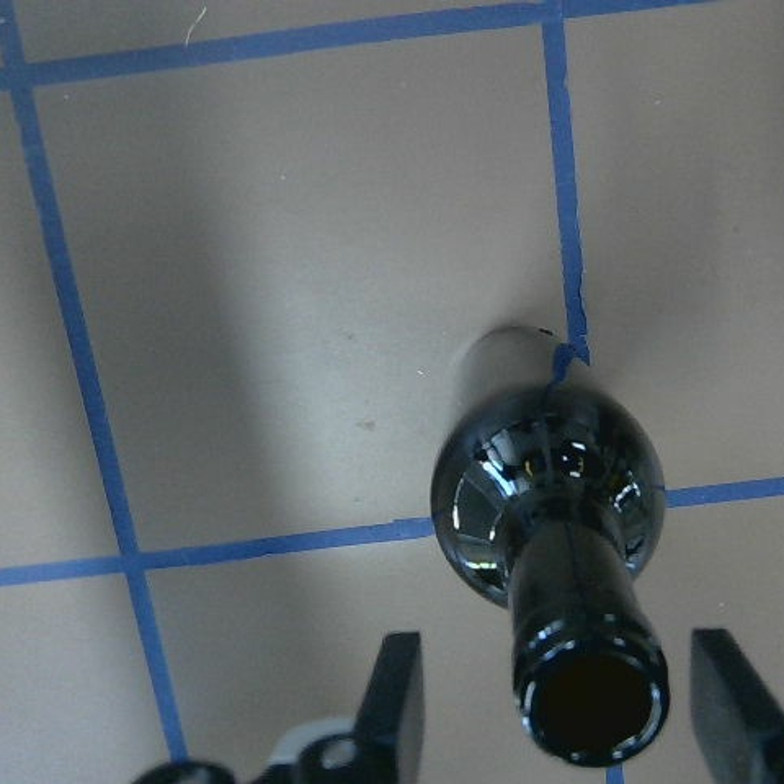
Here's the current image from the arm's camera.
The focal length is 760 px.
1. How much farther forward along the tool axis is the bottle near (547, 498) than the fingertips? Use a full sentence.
Along the gripper's pointing direction, the bottle near (547, 498) lies ahead of the fingertips by 45 millimeters.
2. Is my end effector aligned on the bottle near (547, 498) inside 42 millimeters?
Yes.
